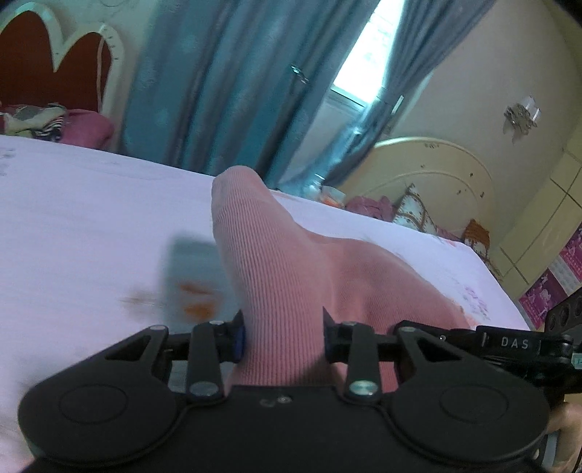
At which pixel can you see a bed, and how far away, in centimeters? Format: JSON -> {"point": [91, 218], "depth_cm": 25.8}
What's the range from the camera to the point at (401, 158)? Use centimeters. Format: JSON -> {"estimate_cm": 139.7}
